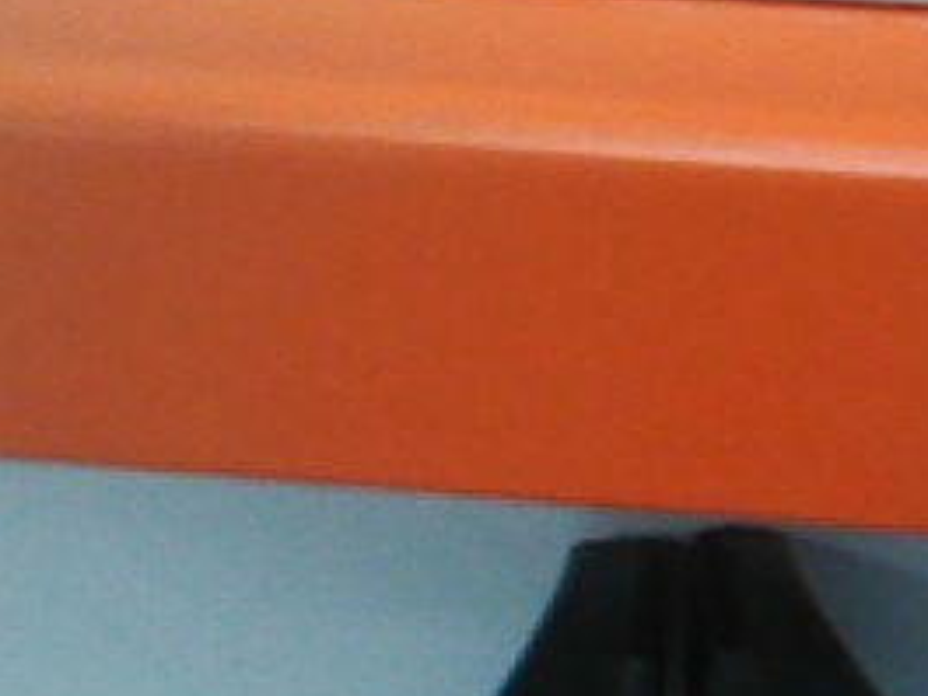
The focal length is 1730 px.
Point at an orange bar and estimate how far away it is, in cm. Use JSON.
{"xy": [670, 274], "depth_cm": 8.8}
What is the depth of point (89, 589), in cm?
13.1
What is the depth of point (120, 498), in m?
0.126
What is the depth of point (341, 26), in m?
0.097
